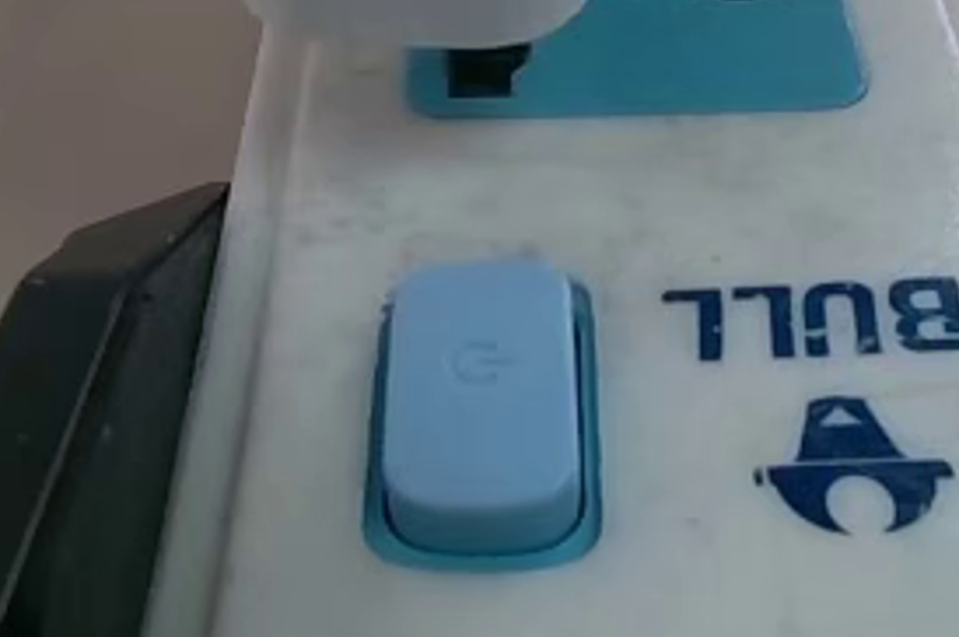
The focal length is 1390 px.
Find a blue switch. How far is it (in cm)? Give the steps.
Location: (484, 411)
Edge pixels: (376, 411), (586, 411)
Size in pixels = 586 - 376 = 210 px
True size: about 1.1 cm
Distance = focal length * true size / size in pixels = 1390 * 1.1 / 210 = 7.3 cm
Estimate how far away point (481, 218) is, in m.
0.090
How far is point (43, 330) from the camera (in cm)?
7.6
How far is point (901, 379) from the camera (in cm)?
8.0
